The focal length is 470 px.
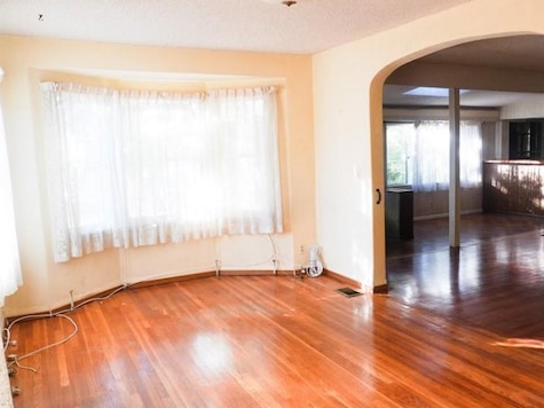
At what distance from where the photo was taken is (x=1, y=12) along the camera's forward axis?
3454mm

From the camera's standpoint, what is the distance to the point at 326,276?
17.1ft

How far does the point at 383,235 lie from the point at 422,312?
0.91 m

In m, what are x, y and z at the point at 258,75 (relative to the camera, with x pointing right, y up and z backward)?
(-0.14, 1.36, -5.02)

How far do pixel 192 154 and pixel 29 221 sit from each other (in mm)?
1681

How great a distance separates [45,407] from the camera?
2.78m

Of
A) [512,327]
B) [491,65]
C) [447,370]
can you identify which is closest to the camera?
[447,370]

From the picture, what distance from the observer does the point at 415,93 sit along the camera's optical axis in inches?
302

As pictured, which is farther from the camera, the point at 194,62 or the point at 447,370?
the point at 194,62

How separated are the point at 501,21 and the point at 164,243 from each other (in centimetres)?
386

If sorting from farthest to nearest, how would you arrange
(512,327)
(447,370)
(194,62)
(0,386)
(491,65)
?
(491,65), (194,62), (512,327), (447,370), (0,386)

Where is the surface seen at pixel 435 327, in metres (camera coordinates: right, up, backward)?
(1.30, -0.98, -3.66)

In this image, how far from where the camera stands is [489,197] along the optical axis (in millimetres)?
10001

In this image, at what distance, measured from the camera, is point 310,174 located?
17.6 ft

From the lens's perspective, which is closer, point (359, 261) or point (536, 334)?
point (536, 334)

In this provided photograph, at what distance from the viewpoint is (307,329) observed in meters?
3.76

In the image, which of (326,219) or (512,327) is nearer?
(512,327)

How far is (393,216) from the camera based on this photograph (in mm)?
7456

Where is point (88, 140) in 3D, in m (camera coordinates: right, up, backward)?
(-1.73, 0.60, -4.60)

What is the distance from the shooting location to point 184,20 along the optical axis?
3.68 m

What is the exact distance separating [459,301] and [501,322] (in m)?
0.56

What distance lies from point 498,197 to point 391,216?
3.76m

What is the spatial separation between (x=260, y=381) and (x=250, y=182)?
2641 mm
